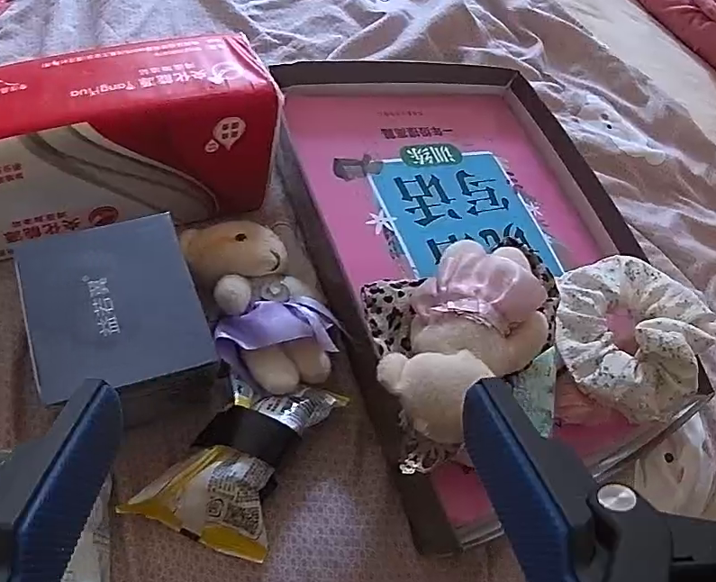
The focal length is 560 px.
The range from the camera to the floral scrunchie at [636, 335] is 28.8cm.
The range from the camera to the purple dress at [262, 304] is 25.7cm.
The range from the camera to the pink dress at [486, 284] is 25.4cm.
The range from the camera to the dark box at [113, 308] is 20.7cm.
The range from the camera to the point at [610, 358] is 28.8cm.
